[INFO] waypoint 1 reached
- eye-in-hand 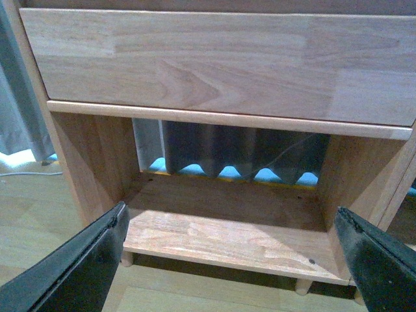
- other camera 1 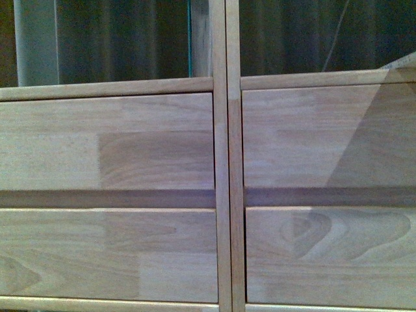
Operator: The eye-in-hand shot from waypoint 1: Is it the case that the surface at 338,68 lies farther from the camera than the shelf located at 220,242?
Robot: No
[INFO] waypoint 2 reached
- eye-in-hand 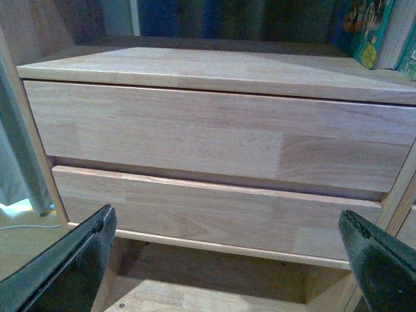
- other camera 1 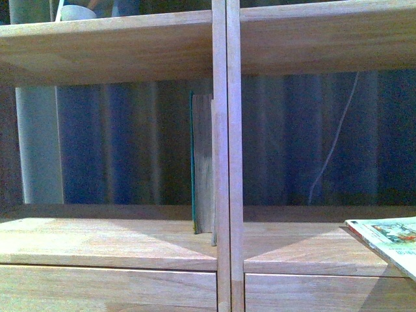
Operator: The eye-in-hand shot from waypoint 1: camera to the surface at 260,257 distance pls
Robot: 57.1 centimeters, roughly.
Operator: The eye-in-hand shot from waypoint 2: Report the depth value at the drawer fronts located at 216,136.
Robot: Looks like 40.0 centimeters.
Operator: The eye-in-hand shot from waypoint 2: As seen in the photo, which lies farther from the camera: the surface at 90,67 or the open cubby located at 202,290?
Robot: the open cubby located at 202,290
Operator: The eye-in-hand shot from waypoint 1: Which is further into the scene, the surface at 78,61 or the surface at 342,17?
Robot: Farther: the surface at 78,61
